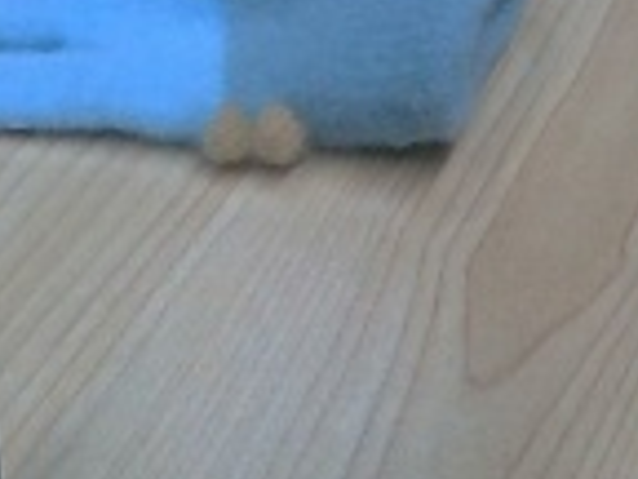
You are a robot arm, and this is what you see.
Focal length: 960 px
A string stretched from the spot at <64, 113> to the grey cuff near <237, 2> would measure 39 mm.
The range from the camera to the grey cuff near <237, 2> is 187 mm.
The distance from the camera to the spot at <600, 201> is 160 mm.
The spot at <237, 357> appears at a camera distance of 144 mm.
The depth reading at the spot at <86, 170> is 178 mm.
